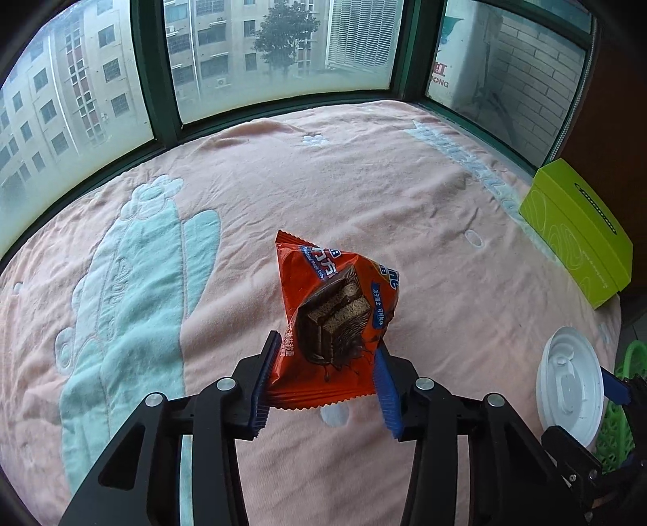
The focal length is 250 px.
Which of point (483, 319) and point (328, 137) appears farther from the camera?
point (328, 137)

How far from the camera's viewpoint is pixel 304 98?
454 millimetres

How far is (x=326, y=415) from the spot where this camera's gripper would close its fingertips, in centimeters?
6.1

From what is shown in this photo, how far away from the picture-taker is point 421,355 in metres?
0.173

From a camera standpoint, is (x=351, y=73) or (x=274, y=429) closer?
(x=274, y=429)

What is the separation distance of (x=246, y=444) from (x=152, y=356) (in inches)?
3.98

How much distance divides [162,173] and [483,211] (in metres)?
0.464

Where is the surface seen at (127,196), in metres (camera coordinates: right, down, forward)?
(-0.284, -0.115, 0.267)

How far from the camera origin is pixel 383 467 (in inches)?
4.96

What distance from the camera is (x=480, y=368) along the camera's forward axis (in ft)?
0.538

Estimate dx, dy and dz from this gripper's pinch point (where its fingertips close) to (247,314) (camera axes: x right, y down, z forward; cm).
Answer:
(-5.8, -0.5, 5.3)

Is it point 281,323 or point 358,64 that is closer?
point 281,323

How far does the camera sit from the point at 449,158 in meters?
0.357

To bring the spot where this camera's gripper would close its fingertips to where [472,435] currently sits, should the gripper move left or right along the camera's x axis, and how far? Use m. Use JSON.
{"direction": "right", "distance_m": 0.047}

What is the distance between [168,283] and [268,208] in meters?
0.127

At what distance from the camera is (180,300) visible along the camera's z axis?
189 millimetres

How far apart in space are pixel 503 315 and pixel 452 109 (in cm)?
62.5

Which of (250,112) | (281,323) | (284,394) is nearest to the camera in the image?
(284,394)

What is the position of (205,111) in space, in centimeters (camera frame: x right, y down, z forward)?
(-22.9, -31.9, 36.8)

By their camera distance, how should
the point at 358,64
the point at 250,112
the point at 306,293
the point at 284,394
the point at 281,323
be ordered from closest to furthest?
the point at 284,394, the point at 306,293, the point at 281,323, the point at 250,112, the point at 358,64

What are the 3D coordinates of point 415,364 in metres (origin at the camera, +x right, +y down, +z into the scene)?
(0.069, 0.066, 0.169)

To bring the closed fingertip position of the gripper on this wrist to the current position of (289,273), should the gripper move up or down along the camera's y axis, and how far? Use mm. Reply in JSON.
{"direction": "up", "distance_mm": 36}

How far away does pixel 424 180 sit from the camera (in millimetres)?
301

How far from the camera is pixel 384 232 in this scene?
0.241m

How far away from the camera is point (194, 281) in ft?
0.659

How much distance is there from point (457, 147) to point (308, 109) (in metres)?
0.311

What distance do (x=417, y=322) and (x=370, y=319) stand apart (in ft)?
0.323
